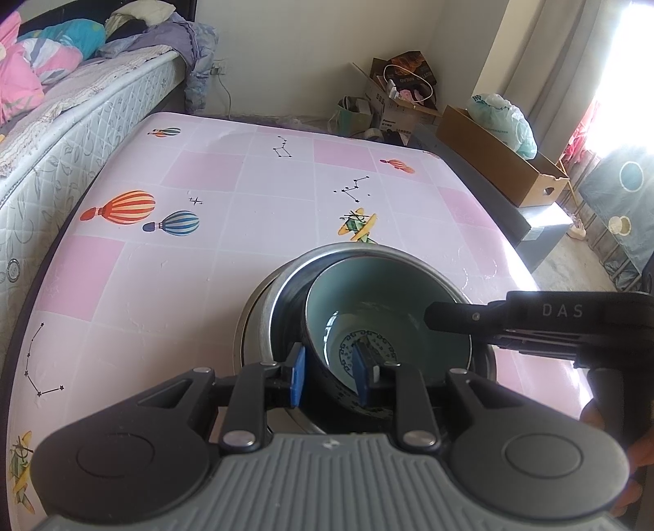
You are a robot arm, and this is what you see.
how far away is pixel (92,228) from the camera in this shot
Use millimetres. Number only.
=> 259
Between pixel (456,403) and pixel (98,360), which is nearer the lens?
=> pixel (456,403)
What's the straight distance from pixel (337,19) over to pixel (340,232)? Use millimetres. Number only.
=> 1589
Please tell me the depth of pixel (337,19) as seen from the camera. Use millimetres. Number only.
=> 1201
